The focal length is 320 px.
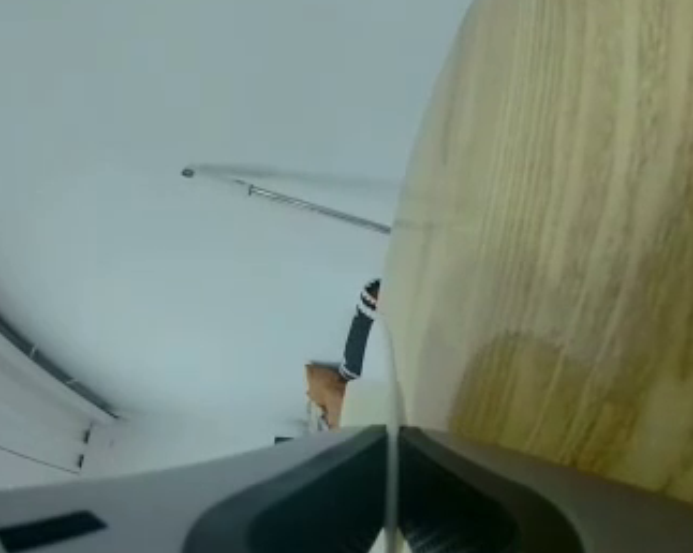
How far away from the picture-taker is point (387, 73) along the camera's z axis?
1.734ft

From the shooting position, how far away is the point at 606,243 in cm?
6.0

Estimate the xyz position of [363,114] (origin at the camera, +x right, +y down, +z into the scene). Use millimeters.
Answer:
(27, -317, 596)

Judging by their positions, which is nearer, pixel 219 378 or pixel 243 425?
pixel 219 378

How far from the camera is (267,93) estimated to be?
1.884 ft

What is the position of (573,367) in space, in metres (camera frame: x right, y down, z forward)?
(0.057, 0.024, 0.068)

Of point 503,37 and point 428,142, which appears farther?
point 428,142

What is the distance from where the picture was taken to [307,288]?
1.07 meters

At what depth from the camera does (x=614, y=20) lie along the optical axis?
53mm

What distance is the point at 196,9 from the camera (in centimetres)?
45.1

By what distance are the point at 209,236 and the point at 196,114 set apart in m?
0.36

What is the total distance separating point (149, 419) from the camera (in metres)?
2.69

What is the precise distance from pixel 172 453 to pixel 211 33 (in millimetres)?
3117

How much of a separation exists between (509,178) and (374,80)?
533 mm

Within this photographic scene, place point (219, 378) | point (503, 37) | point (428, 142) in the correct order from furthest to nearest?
1. point (219, 378)
2. point (428, 142)
3. point (503, 37)

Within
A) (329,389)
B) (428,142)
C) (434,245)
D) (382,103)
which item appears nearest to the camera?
(434,245)

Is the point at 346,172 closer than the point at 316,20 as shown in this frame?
No

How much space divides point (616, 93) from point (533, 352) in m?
0.08

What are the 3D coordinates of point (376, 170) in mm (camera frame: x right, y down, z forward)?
(63, -236, 697)

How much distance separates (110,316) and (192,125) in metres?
1.09

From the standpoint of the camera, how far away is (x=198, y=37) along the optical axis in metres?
0.49

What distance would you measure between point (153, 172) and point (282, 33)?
1.499 ft

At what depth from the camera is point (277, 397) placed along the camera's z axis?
6.670 feet
